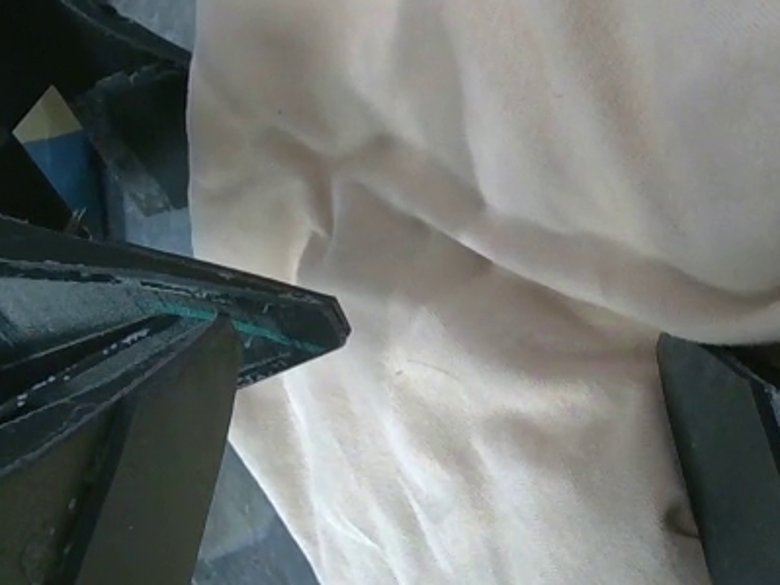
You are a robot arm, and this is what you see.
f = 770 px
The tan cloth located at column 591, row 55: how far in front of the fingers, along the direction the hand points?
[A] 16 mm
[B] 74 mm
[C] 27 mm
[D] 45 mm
[C]
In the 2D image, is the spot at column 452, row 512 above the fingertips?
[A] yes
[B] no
[B]
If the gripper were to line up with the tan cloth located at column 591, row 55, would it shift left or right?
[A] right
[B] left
[A]
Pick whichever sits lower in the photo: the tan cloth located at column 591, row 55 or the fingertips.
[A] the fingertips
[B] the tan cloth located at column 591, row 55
[A]
